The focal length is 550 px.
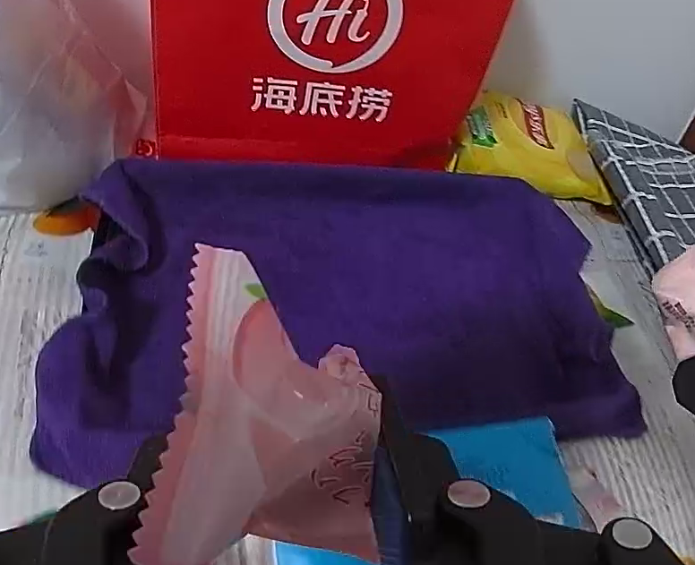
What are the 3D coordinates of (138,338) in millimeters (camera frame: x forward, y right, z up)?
(312, -124, -35)

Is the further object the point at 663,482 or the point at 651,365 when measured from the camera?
the point at 651,365

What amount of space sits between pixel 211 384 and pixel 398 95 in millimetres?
308

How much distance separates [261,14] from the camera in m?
0.303

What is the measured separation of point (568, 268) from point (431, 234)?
110 mm

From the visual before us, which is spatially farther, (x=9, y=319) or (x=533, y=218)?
(x=533, y=218)

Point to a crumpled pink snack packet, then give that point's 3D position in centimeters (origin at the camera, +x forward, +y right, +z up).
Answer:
(264, 427), at (10.0, -1.5, -2.7)

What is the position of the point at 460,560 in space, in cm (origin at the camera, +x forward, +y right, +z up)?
(7.2, 1.7, -4.0)

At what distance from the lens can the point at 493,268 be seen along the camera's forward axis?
411mm

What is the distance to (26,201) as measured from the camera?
0.340m

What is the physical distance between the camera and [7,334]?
29.6 centimetres

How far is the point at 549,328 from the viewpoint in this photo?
1.237ft

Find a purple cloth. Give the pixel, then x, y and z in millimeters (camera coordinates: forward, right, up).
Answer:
[372,293], at (377, 17, -7)

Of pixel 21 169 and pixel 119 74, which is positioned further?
pixel 119 74

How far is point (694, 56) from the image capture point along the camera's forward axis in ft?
1.798

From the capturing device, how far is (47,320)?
310 mm

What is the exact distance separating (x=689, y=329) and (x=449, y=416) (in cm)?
18.5

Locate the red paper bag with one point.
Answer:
(336, 4)

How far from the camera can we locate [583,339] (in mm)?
351

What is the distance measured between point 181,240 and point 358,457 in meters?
0.295
